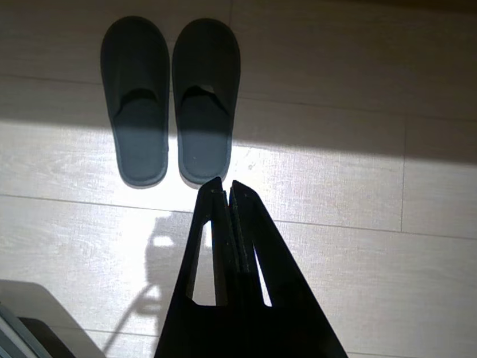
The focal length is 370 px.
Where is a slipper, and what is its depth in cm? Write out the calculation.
Location: (134, 53)
Opposite edges: (106, 101), (167, 101)
Span in pixels = 167 − 106 = 61 px
Real span ≈ 9.9 cm
Depth = focal length × real span / span in pixels = 370 × 9.9 / 61 = 60.0 cm
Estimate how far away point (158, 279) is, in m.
0.579
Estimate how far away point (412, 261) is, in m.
0.589
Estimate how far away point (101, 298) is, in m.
0.574
